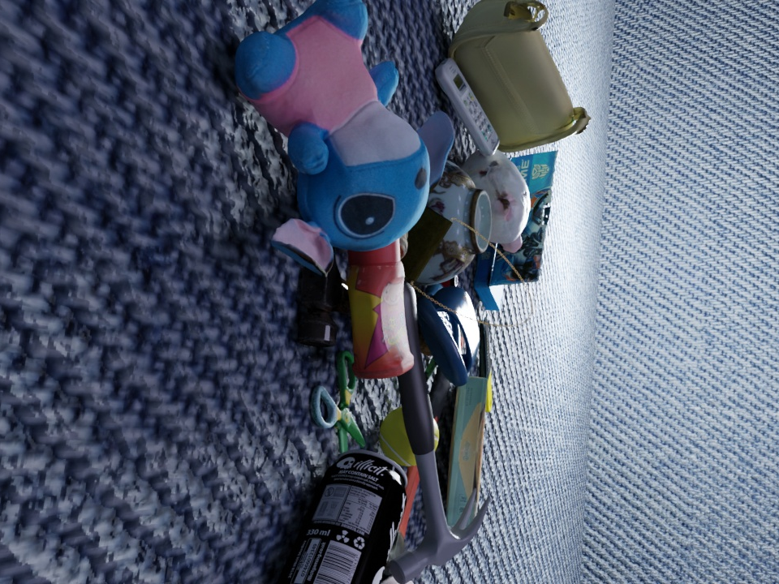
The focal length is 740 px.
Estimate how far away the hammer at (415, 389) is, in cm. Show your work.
Opposite edges: (418, 350), (402, 583)
Real size parallel to the image plane ~ 28.3 cm
Size in the image = sqrt((418 - 402)**2 + (583 - 350)**2) = 234 px
Depth = focal length * real size / size in the image = 740 * 28.3 / 234 = 89.5 cm
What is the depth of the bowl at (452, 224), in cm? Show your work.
Opposite edges: (471, 178), (416, 285)
Real size parallel to the image plane ~ 13.8 cm
Size in the image = sqrt((471 - 416)**2 + (285 - 178)**2) = 120 px
Depth = focal length * real size / size in the image = 740 * 13.8 / 120 = 85.1 cm
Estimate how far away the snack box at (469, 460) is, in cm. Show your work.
Opposite edges: (469, 377), (454, 525)
Real size parallel to the image plane ~ 20.5 cm
Size in the image = sqrt((469 - 454)**2 + (525 - 377)**2) = 149 px
Depth = focal length * real size / size in the image = 740 * 20.5 / 149 = 101.8 cm
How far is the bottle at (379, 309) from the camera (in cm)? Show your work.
Opposite edges: (371, 250), (384, 378)
Real size parallel to the image plane ~ 11.3 cm
Size in the image = sqrt((384 - 371)**2 + (378 - 250)**2) = 129 px
Depth = focal length * real size / size in the image = 740 * 11.3 / 129 = 64.8 cm
